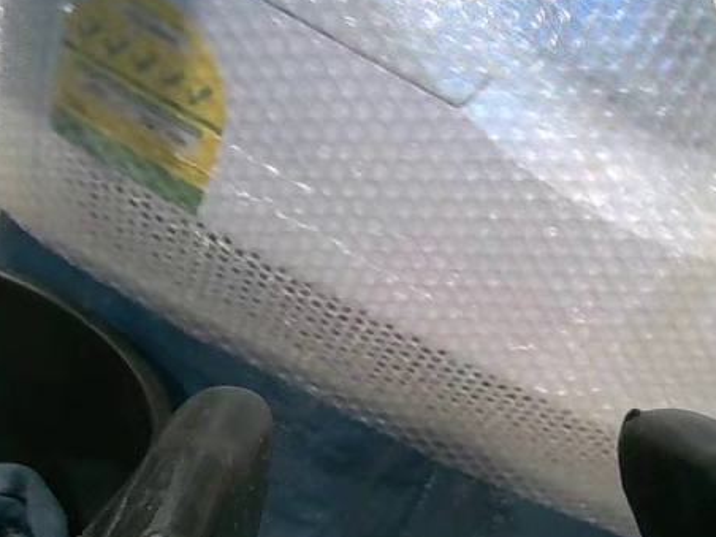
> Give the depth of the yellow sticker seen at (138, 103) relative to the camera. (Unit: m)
0.285
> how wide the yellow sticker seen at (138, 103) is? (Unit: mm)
78
